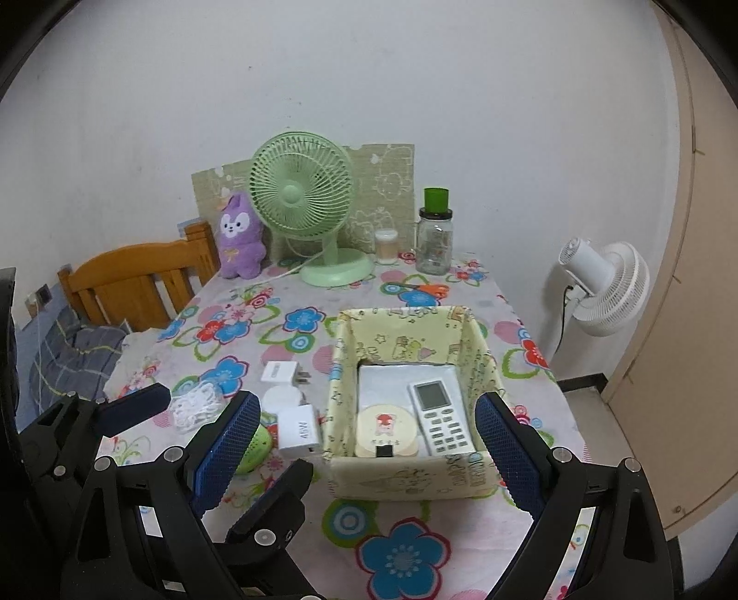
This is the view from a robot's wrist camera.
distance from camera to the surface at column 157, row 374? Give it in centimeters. 38.9cm
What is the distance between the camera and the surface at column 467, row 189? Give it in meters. 0.634m
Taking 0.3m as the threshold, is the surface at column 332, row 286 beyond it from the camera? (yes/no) yes
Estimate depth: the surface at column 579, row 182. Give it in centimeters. 57.9cm
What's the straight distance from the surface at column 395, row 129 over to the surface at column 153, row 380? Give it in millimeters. 719mm
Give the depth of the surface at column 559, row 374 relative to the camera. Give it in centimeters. 105.9cm
